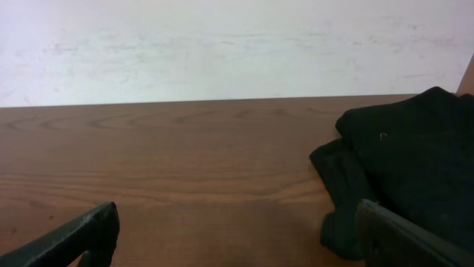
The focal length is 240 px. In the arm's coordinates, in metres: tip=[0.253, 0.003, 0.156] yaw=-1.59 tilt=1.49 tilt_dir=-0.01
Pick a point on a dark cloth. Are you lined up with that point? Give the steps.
Dark cloth: pixel (398, 162)
Spot straight below the gripper: below the picture
Offset right in the picture ≈ 0.189 m
Offset up in the picture ≈ 0.168 m
Picture right, in the arm's axes = (cos(yaw), sin(yaw)) = (cos(-1.59), sin(-1.59)) = (-0.019, -1.000)
Picture up, in the arm's axes = (-sin(yaw), cos(yaw)) = (1.000, -0.019)
Move = offset right · picture right + offset up · picture up = 0.189 · (-0.019, -1.000) + 0.168 · (1.000, -0.019) = (0.164, -0.192) m
Target = tip + move = (0.253, 0.003) + (0.164, -0.192) = (0.417, -0.189) m
Length of the move = √(0.164² + (-0.192)²) = 0.253 m
Lined up (within 0.02 m)? 0.253 ≥ 0.02, so no
